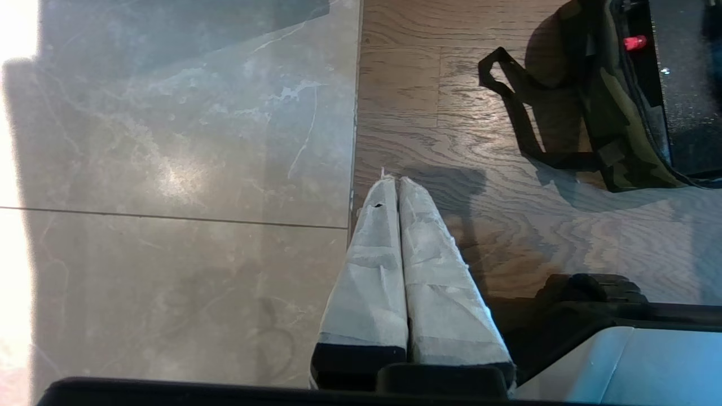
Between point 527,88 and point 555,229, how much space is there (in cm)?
21.9

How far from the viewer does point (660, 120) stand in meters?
0.412

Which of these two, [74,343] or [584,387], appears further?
[74,343]

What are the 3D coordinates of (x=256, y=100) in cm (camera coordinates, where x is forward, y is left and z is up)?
(55.4, 17.1, 16.5)

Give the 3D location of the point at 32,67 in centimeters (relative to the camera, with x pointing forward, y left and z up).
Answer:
(56.2, 53.0, 22.1)

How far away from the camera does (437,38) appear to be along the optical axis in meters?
0.550

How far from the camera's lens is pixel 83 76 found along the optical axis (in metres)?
0.558

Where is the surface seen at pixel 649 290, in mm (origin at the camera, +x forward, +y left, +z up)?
(567, -436, -129)

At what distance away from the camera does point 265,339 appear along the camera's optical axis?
56.5cm

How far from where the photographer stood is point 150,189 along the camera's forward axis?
56.1 cm

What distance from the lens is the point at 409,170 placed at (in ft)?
1.847

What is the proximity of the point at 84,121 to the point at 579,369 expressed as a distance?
72.8 cm

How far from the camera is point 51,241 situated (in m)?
0.578

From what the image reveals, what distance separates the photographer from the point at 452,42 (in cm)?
55.0

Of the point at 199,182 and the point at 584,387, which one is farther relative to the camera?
the point at 199,182

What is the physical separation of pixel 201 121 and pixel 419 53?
13.69 inches

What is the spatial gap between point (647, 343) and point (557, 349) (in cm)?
7.0

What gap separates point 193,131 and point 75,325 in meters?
0.377

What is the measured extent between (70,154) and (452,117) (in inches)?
23.72

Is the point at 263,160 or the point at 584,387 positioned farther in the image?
the point at 263,160

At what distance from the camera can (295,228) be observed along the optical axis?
0.560 m
